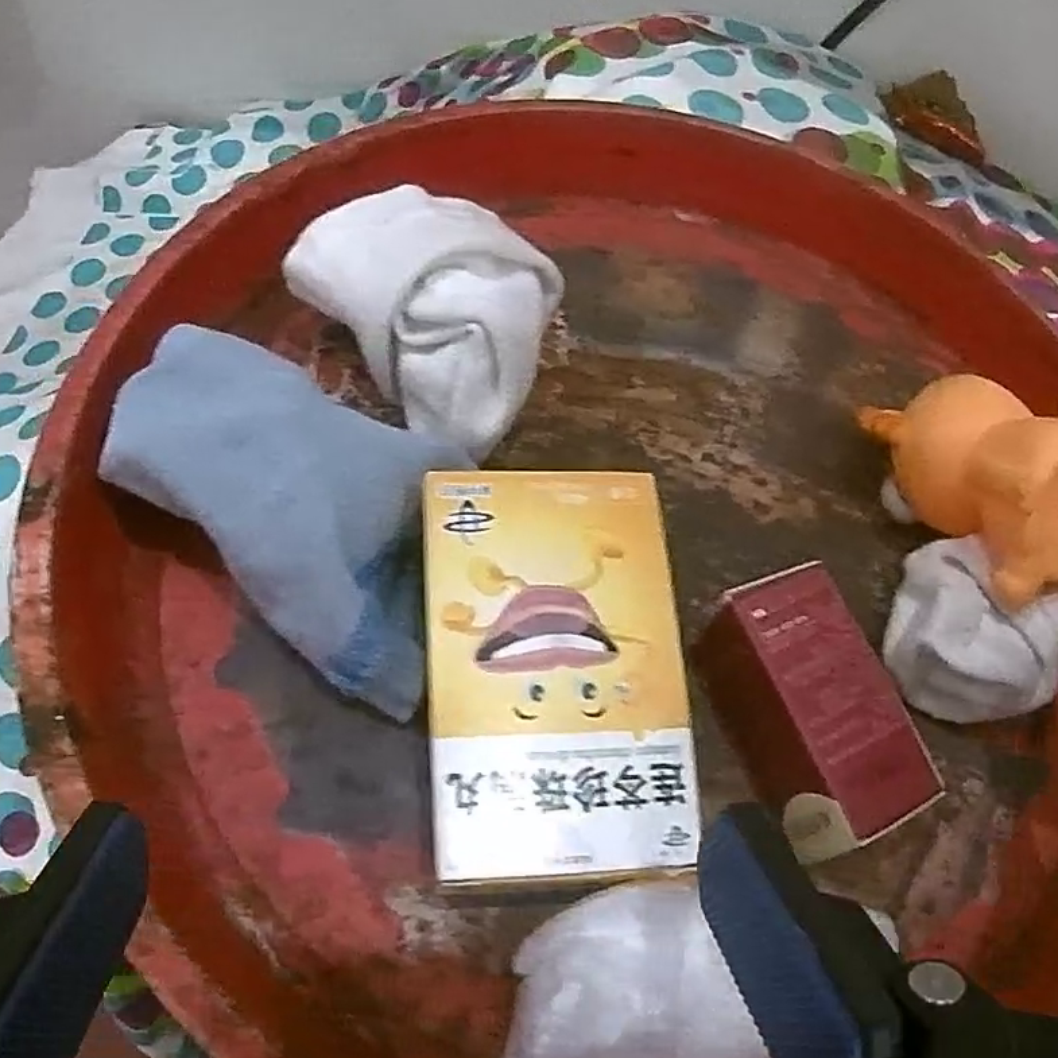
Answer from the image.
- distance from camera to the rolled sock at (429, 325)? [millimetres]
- 193 mm
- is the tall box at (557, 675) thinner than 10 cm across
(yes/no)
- yes
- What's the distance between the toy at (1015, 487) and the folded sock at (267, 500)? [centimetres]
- 17 cm
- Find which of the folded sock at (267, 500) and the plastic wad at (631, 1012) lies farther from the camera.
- the folded sock
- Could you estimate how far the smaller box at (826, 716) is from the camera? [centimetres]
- 16 cm
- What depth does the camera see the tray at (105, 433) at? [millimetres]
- 192 mm
